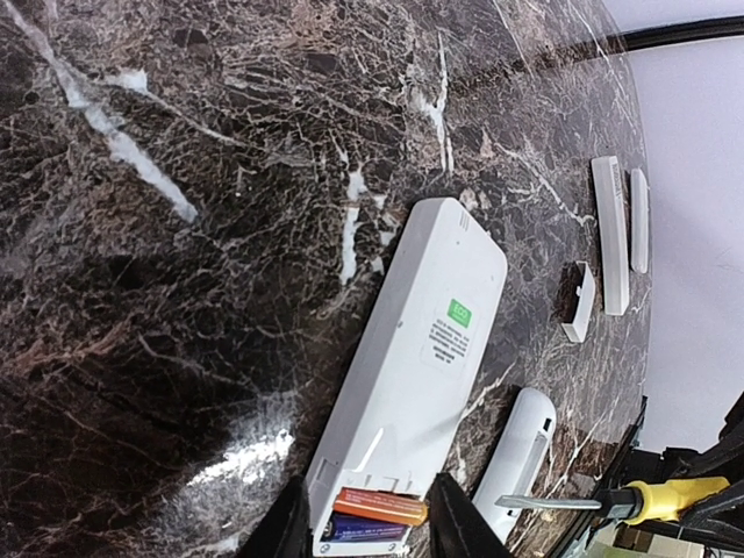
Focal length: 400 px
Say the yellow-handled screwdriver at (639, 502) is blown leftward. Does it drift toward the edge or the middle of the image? the middle
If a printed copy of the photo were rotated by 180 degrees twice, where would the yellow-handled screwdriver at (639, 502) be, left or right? right
